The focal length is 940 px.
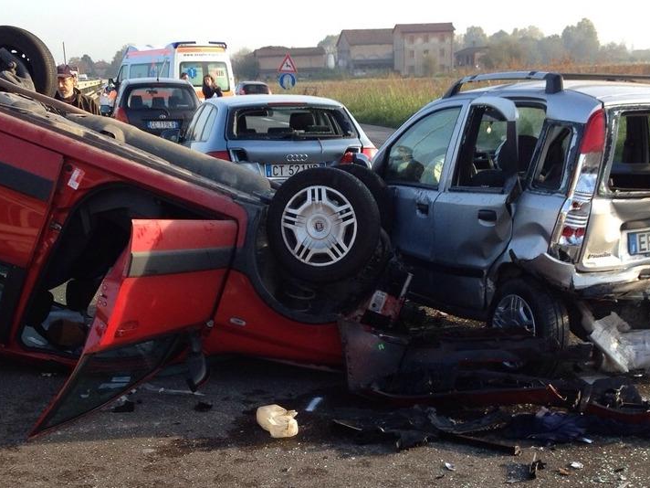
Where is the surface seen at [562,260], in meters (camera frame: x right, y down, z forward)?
(1.31, 0.09, 5.12)

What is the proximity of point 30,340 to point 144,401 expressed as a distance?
101 cm

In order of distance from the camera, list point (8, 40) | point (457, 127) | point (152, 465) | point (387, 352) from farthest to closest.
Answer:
point (8, 40) > point (457, 127) > point (387, 352) > point (152, 465)

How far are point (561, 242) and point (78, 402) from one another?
8.93 ft

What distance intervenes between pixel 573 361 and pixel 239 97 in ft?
19.8

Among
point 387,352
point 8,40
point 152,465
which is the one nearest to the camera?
point 152,465

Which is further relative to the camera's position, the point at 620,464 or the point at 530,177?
the point at 530,177

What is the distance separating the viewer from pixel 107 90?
77.1 feet

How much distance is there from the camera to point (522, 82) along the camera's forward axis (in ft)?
22.1

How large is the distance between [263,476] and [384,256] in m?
1.82

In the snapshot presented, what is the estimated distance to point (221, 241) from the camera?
532 centimetres

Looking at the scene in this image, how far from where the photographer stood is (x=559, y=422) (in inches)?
186

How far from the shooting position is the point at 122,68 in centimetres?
2681

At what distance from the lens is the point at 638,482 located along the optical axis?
4182mm

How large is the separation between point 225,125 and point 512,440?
18.8 feet

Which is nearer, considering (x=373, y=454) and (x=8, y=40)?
(x=373, y=454)

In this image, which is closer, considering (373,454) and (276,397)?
(373,454)

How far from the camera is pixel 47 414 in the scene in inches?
183

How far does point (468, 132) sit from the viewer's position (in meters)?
6.16

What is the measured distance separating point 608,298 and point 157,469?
2.60 meters

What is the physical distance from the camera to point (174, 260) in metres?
4.97

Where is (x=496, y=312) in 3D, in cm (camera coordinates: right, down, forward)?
(104, 41, 566)

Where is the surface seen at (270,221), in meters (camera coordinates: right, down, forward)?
(-0.31, -0.13, 5.42)
